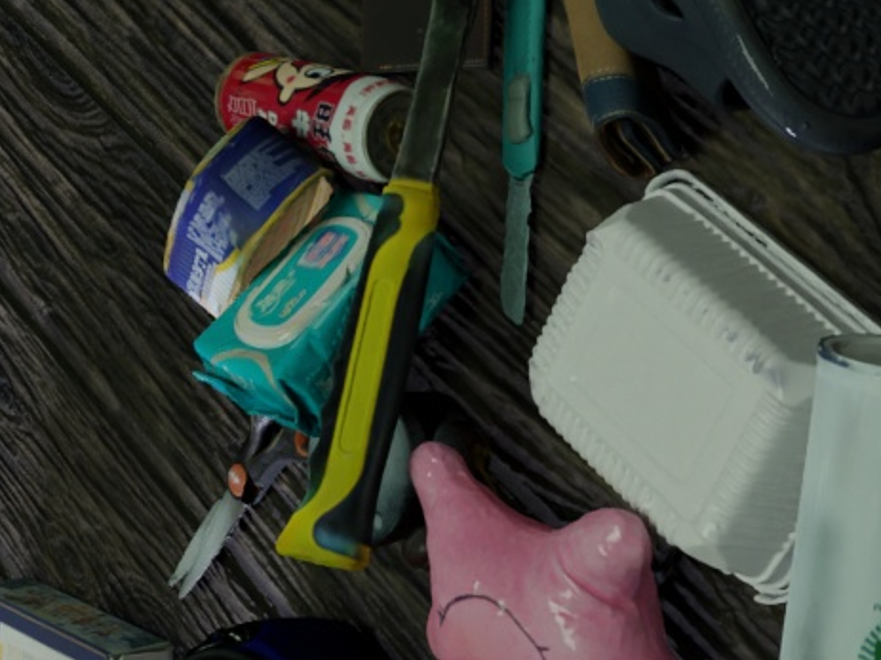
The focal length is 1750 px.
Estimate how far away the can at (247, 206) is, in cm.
92.7
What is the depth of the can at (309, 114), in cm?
92.9
